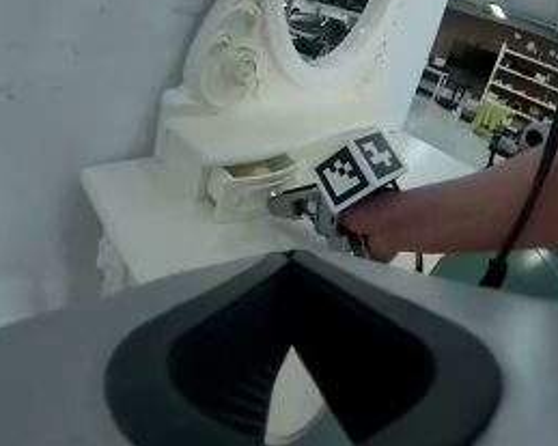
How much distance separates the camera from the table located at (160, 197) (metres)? 0.502
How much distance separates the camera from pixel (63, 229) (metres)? 0.550
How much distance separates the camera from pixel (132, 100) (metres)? 0.478
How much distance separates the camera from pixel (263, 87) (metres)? 0.614
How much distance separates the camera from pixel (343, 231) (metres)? 0.398
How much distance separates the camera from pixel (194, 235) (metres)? 0.468
